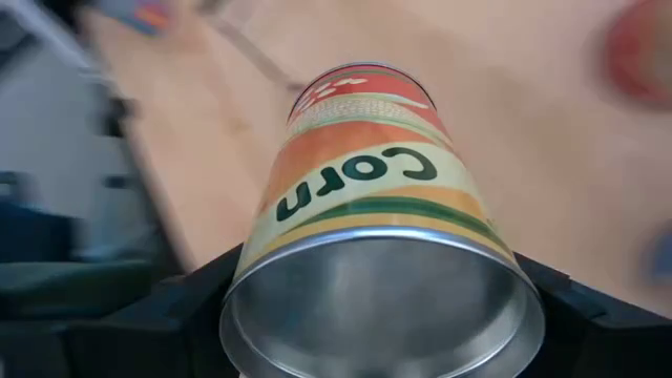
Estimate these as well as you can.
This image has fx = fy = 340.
How far from the camera would you say the spot at pixel <407, 282> is? Roughly is fine.
Around 4 in
From where this photo was taken, how far away is the spot at pixel <457, 204>? Roughly is fine.
Around 3 in
Which one is deeper in the image, the spot at pixel <567, 206> or the spot at pixel <413, 319>?
The spot at pixel <567, 206>
The spot at pixel <569, 75> — depth? Roughly is fine.
Around 8 in
How far does the camera sit from the spot at pixel <80, 55>? Roughly is fine.
Around 18 in
Are the camera and the spot at pixel <221, 65> separated by more than 7.6 in? True or false?
True
Between the spot at pixel <413, 319> and the spot at pixel <567, 206>, what's the distance? Roughly is fine.
Around 7 in
